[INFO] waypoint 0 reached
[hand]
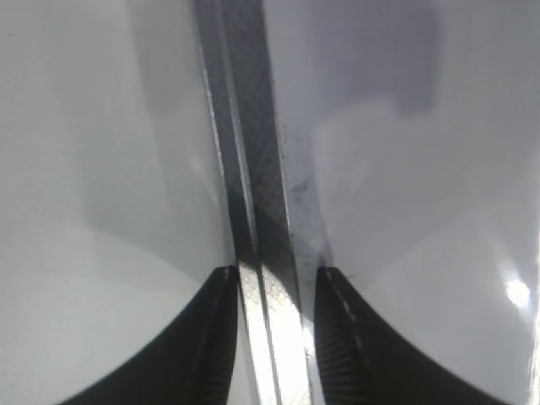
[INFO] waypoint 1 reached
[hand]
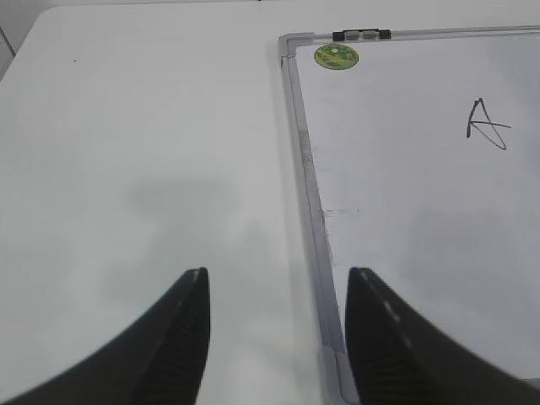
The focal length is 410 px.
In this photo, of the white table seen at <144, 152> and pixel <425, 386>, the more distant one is the white table seen at <144, 152>.
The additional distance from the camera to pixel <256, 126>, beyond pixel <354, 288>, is 0.338m.
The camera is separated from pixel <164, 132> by 0.441m.
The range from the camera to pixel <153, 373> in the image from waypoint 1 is 0.071m.
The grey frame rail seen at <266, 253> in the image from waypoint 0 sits 0.122m from the camera.
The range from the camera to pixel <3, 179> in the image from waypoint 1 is 0.401m.
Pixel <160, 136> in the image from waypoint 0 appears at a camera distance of 0.112m.
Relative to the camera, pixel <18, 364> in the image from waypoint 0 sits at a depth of 0.123m.
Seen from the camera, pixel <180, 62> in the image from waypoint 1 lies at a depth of 0.522m.
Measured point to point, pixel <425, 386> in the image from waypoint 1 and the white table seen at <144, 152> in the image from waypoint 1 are 0.393m apart.
